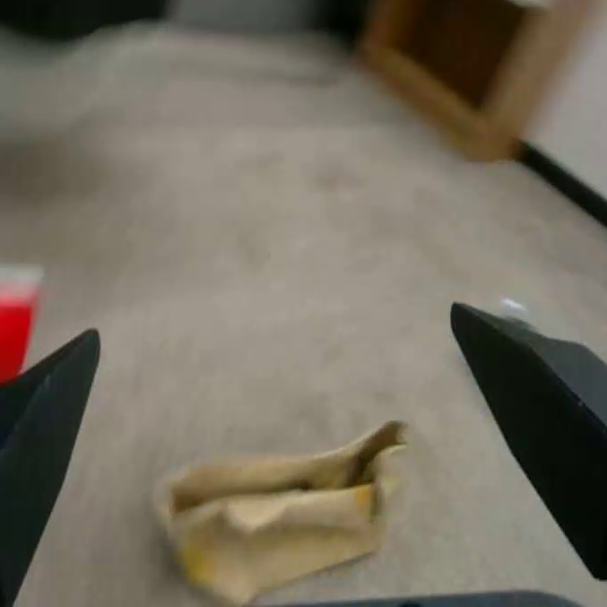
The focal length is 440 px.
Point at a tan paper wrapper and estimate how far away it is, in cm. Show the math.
Position in the image: (279, 518)
Endpoints: (170, 545), (387, 497)
Apparent span = sqrt((387 - 170)**2 + (545 - 497)**2) = 222 px
Physical span ~ 16.0 cm
Depth = focal length * physical span / apparent span = 440 * 16.0 / 222 = 31.7 cm
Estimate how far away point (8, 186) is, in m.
0.502
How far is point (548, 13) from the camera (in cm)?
106.6
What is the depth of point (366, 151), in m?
0.962
